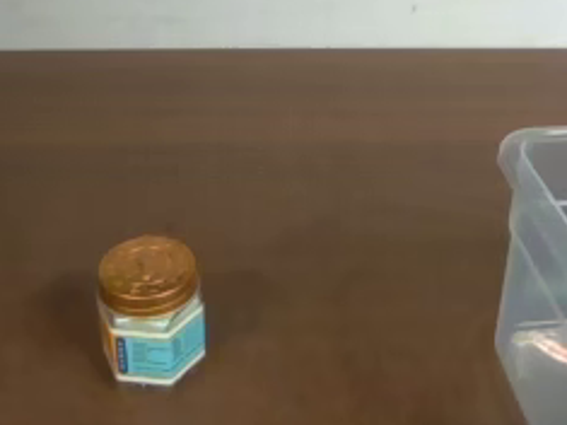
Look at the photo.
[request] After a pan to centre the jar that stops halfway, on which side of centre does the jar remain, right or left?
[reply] Left
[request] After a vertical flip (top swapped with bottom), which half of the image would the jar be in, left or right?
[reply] Left
